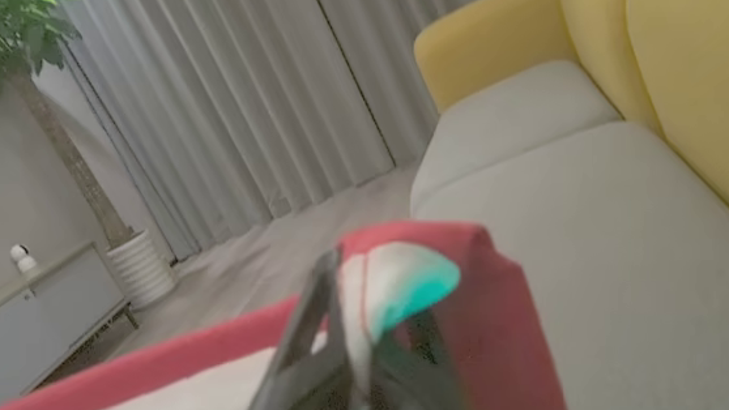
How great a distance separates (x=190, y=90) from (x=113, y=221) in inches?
36.93

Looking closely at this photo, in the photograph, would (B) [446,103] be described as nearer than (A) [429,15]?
Yes

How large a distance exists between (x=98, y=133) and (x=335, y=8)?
1.708m

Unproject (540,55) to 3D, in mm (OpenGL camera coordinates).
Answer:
(725, 618, -2682)

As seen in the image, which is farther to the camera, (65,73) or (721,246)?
(65,73)

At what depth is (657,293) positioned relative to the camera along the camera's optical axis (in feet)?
2.390

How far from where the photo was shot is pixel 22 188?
3.323 meters

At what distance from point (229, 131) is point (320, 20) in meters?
0.905

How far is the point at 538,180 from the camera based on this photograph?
1.256 metres

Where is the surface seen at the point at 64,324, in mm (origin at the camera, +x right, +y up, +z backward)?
(-1354, -541, -2864)

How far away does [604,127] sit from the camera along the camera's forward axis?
1.412 m

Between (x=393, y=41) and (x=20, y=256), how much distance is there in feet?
7.571

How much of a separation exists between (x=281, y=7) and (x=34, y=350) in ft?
7.436

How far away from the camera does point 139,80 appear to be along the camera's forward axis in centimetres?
401.1

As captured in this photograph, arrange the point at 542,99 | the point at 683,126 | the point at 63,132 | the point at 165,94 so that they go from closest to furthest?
the point at 683,126
the point at 542,99
the point at 63,132
the point at 165,94

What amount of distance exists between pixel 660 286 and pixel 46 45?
3273 mm

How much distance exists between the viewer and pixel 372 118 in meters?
3.921

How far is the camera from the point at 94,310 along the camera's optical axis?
307.5cm

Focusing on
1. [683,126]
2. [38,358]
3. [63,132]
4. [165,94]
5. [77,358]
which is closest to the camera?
[683,126]

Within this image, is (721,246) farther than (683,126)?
No

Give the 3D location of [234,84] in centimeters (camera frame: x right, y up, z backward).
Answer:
(-79.8, 73.9, -394.5)

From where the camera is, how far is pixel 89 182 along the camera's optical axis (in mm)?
3634

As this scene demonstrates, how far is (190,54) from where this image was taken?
12.835ft
